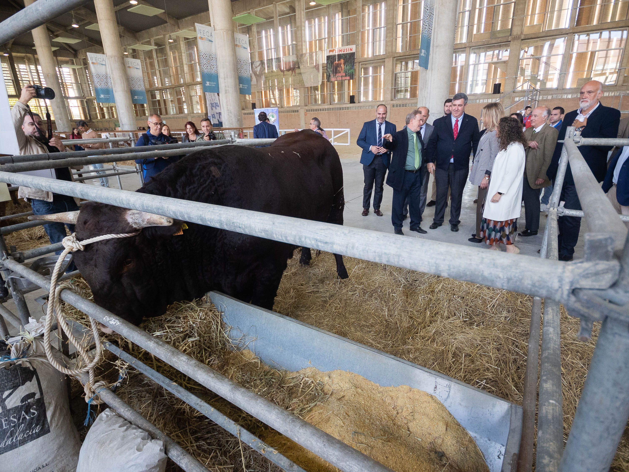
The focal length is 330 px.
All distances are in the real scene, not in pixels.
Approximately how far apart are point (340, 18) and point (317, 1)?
9.91 ft

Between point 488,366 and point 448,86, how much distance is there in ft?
21.0

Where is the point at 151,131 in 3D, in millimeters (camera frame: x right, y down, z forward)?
(-2587, -1670, 5363)

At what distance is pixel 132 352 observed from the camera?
1935mm

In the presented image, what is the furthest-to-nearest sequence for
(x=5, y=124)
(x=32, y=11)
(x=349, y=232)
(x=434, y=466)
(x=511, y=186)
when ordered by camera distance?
1. (x=511, y=186)
2. (x=5, y=124)
3. (x=434, y=466)
4. (x=32, y=11)
5. (x=349, y=232)

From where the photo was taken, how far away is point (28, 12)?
1.20 metres

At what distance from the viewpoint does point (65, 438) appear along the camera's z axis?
1.52 meters

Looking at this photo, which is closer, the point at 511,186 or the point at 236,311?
the point at 236,311

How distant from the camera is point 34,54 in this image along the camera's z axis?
102 ft

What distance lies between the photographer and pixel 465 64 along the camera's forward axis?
56.8 ft

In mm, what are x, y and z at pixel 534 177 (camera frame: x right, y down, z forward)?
(3089, -814, 4659)

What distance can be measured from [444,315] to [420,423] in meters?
1.85

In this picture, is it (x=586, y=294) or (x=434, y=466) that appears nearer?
(x=586, y=294)

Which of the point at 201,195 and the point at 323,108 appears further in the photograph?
the point at 323,108

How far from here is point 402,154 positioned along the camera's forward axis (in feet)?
16.5

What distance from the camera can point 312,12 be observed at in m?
21.3

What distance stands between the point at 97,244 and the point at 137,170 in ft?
15.3

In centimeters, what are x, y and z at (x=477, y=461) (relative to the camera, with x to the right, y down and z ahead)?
(66, 92, 136)

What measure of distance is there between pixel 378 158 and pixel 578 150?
430 cm

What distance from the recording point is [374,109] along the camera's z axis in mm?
19149

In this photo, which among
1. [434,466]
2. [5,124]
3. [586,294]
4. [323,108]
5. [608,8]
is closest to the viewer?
[586,294]

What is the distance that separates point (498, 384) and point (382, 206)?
4679 millimetres

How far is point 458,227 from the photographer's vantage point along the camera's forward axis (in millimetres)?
5433
